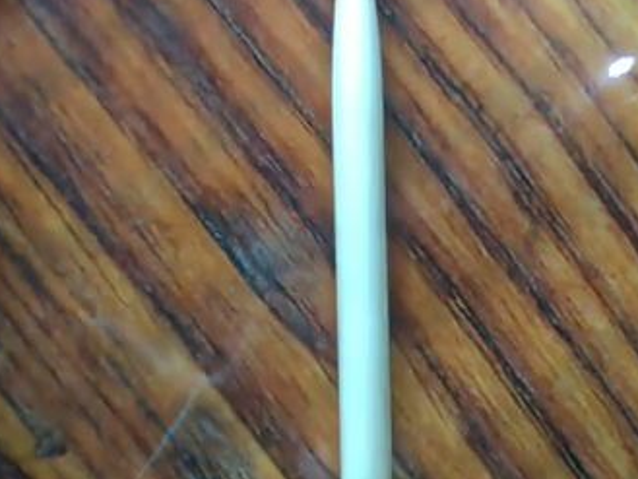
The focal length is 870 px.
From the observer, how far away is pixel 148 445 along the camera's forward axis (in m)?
0.260

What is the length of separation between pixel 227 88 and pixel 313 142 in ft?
0.095

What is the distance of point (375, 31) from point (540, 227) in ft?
0.254

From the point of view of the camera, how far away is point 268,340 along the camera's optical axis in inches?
10.21

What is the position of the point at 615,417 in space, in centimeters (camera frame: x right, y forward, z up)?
(9.0, 26.0, -5.4)

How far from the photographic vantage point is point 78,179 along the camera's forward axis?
0.847 ft

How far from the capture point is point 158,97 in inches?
10.12

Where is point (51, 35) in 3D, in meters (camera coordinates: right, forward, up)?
(-0.075, 0.257, 0.057)

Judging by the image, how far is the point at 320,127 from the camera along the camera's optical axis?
257 millimetres

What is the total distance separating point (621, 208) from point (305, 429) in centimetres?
11.5

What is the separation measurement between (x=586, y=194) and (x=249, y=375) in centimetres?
11.4

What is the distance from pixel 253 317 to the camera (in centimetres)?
25.9

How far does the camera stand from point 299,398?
0.260 m

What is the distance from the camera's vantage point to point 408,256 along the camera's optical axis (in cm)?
25.8

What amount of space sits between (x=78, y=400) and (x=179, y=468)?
35 millimetres

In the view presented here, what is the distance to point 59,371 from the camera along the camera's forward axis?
0.852ft

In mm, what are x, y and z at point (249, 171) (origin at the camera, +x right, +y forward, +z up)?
(-20, 258, 20)

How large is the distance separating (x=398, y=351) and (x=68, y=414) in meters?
0.098
